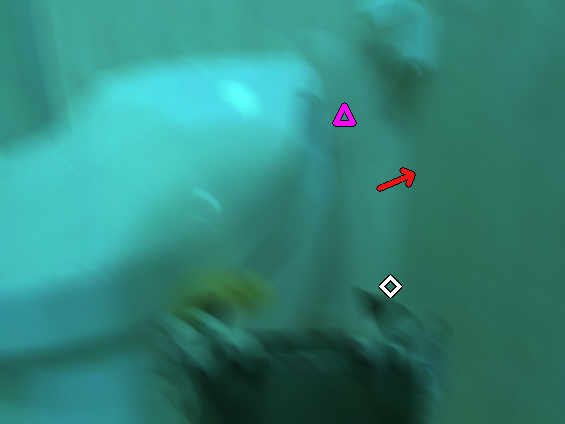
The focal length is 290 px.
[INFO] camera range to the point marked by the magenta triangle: 804 mm
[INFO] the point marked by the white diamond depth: 865 mm
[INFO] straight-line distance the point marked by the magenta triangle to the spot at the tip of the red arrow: 226 mm
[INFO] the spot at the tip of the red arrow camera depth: 791 mm
